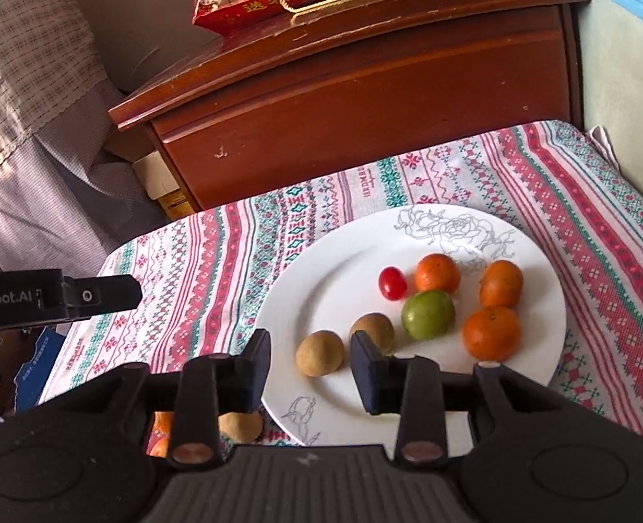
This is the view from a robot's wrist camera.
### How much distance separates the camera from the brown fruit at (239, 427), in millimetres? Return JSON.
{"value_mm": 213}

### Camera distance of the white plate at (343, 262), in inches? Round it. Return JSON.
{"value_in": 12}

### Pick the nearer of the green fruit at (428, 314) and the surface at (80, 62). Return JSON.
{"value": "green fruit at (428, 314)"}

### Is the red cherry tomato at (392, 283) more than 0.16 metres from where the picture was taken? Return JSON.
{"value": true}

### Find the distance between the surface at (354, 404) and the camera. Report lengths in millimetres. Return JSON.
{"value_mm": 216}

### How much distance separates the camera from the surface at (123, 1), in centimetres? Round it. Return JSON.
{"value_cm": 60}

